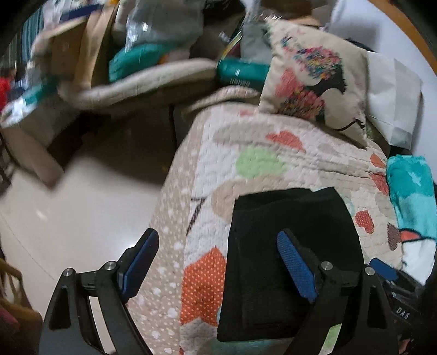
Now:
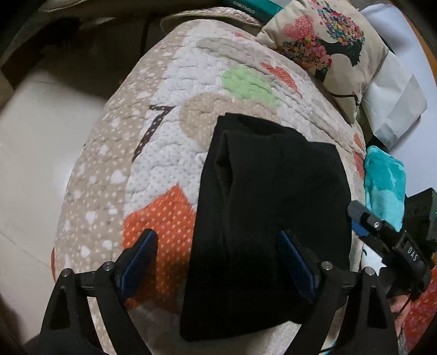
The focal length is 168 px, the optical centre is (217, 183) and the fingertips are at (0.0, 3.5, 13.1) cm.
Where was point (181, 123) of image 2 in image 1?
[213, 207]
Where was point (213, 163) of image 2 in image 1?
[233, 231]
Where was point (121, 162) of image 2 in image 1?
[179, 237]
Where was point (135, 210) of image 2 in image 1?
[190, 263]
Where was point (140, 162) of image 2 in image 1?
[191, 236]
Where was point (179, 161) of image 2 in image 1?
[215, 232]
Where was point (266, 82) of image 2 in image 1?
[272, 153]
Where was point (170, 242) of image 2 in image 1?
[213, 281]
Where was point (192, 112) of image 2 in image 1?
[219, 199]
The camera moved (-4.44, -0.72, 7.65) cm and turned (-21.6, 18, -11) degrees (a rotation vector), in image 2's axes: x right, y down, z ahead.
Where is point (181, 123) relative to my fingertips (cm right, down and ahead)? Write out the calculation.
Match in image 1: (213, 207)
Lens distortion: too large to triangulate
Depth ≈ 14.3 cm
Right of the camera ≈ -3.3 cm
Down from the camera ≈ -5.5 cm
From the fingertips = (right, down, depth) - fingertips = (-3.3, -5.5, 14.3) - (0.0, 3.5, 13.1) = (-3.3, -9.0, 1.2) cm
Is that point where the fingertips would close? no
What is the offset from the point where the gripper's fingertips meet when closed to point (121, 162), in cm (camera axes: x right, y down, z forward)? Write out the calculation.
Match in image 1: (179, 237)
Lens distortion: too large to triangulate
Depth ≈ 12.3 cm
Right of the camera ≈ -8.0 cm
Down from the camera ≈ -1.8 cm
From the fingertips = (right, down, depth) - fingertips = (-8.0, -1.8, 12.3) - (0.0, 3.5, 13.1) = (-8.0, -5.3, -0.8) cm
Is that point where the fingertips would close? no
